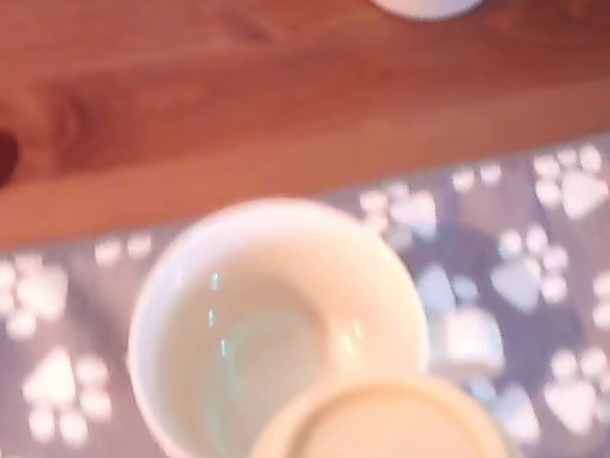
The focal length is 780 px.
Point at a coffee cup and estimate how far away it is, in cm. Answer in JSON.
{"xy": [275, 333], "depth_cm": 28.5}
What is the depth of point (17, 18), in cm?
32.3
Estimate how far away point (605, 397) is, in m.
0.290
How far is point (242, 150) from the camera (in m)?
0.312
